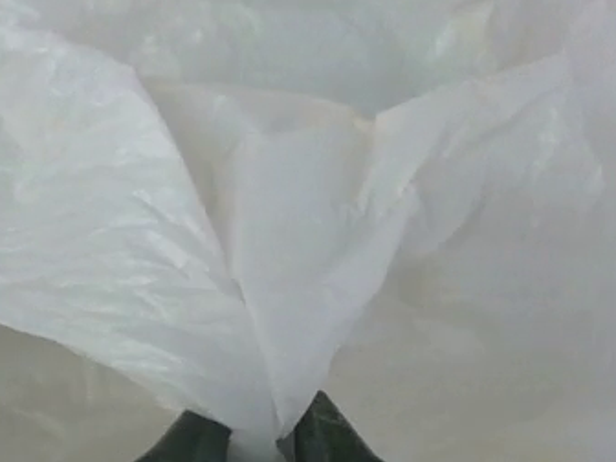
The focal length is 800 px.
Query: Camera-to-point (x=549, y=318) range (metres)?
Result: 0.295 m
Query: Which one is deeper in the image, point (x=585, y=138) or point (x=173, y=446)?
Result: point (x=585, y=138)
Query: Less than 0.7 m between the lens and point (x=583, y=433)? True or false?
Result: true
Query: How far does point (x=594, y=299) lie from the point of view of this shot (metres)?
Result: 0.296 m
